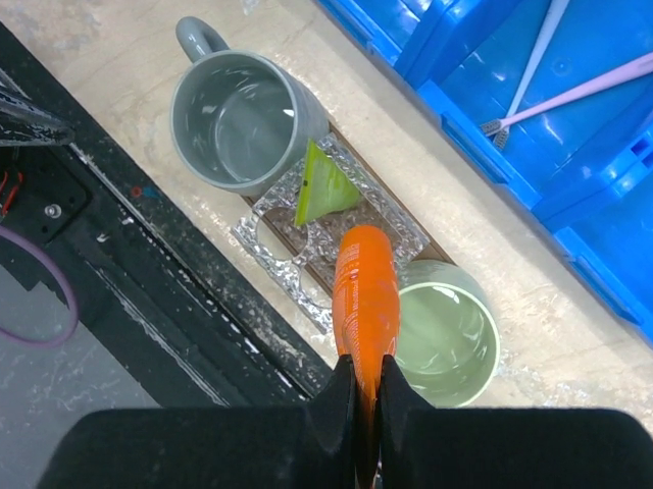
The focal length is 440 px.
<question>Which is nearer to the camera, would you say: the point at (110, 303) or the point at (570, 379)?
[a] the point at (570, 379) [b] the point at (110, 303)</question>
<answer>a</answer>
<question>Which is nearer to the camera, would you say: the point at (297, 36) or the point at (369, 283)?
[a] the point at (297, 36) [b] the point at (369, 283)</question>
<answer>b</answer>
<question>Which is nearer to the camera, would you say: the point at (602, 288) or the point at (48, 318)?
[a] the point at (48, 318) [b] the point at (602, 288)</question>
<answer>b</answer>
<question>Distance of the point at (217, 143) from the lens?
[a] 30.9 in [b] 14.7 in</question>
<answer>b</answer>
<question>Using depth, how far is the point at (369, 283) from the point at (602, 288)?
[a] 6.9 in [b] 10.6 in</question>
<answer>b</answer>
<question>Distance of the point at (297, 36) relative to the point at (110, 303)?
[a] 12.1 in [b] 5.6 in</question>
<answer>a</answer>
